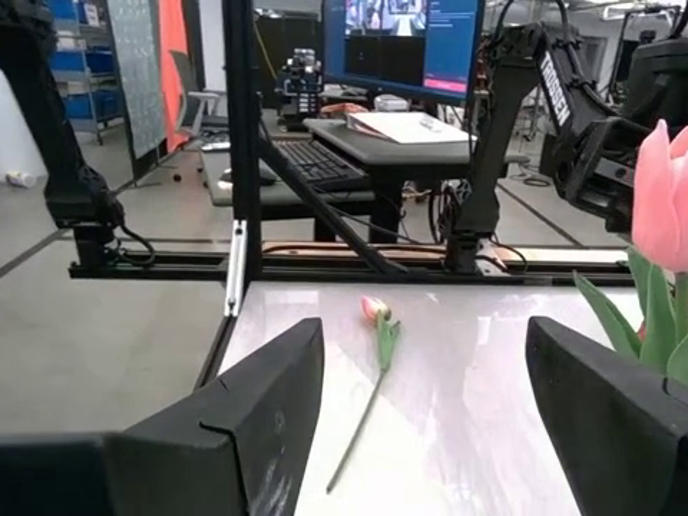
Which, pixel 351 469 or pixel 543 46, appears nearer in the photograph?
pixel 351 469

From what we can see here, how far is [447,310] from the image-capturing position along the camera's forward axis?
0.719m

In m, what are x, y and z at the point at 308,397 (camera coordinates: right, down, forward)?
(-0.007, 0.027, 0.091)

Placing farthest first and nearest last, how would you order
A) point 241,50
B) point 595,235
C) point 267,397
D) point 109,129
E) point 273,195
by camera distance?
point 109,129, point 595,235, point 273,195, point 241,50, point 267,397

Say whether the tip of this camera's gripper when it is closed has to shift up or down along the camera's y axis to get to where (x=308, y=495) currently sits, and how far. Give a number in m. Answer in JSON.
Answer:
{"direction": "down", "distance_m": 0.192}

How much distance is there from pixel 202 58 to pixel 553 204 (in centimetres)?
380.2

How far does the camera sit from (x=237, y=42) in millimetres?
639

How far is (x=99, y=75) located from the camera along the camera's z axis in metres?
4.763

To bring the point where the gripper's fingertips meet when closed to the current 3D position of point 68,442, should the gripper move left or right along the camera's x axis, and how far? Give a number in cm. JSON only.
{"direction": "left", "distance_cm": 4.2}

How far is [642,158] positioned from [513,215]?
3.816m

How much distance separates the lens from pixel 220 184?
41.12 inches

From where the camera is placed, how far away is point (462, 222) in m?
0.746

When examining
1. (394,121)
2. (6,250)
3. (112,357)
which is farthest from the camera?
(6,250)

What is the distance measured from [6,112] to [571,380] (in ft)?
14.718

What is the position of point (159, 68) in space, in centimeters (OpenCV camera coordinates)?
(-159.4, -165.6, 418.5)

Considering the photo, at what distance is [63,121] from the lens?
0.637 metres

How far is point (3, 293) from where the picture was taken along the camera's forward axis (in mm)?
2362

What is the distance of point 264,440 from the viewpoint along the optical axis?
0.068 meters

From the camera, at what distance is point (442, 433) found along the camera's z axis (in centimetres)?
48.1

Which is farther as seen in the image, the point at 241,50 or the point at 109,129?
the point at 109,129

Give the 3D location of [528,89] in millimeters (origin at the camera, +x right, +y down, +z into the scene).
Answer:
(243, -222, 592)

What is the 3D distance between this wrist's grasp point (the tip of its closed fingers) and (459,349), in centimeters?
54.2

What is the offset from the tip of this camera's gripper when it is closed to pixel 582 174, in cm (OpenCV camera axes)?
(12.5, -7.0, 16.3)

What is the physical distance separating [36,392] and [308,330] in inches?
78.60

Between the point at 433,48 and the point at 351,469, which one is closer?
the point at 351,469

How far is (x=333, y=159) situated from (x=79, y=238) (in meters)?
0.621

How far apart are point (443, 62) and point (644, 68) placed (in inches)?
29.93
